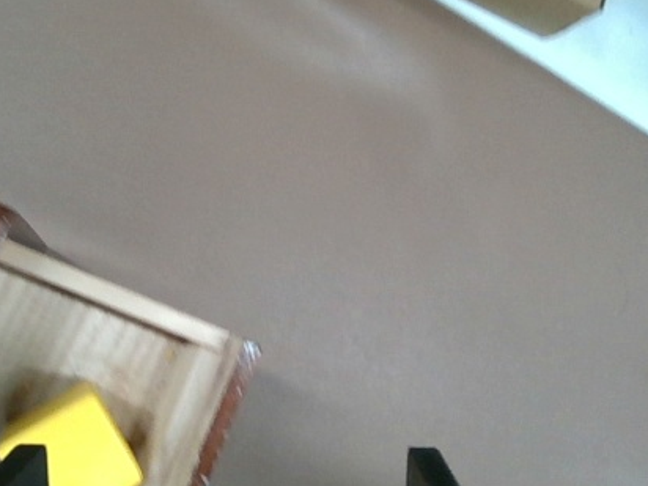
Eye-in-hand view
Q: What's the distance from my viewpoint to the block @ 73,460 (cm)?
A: 27.0 cm
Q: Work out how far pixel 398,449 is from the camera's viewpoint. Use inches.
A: 20.3 in
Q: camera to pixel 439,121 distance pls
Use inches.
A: 21.9 in
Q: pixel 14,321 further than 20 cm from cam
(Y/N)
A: Y
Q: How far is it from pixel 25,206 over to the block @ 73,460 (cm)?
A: 22.2 cm
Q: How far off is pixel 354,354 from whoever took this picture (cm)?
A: 50.8 cm
